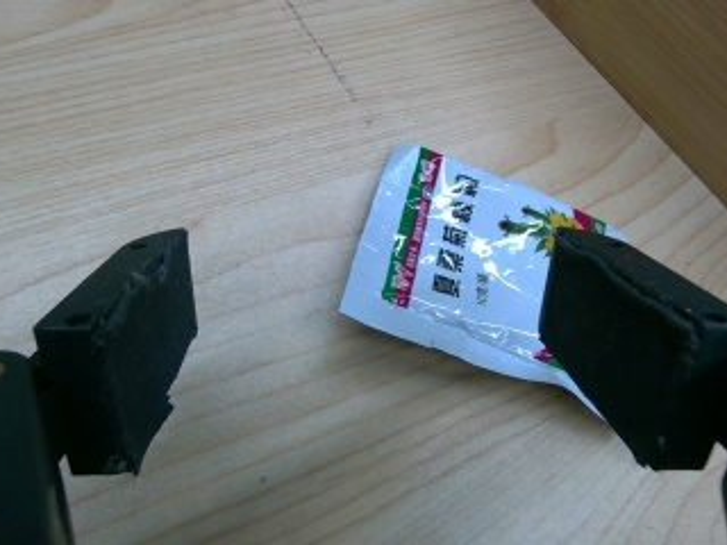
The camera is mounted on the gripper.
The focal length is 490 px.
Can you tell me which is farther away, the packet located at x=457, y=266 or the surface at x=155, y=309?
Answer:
the packet located at x=457, y=266
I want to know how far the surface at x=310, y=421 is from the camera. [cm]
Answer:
around 11.4 centimetres
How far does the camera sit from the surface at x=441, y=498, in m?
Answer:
around 0.113 metres
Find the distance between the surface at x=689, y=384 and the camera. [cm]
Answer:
around 7.1 centimetres
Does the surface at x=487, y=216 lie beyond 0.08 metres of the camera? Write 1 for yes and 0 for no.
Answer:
1
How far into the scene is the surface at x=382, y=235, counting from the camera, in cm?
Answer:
around 13.2 centimetres
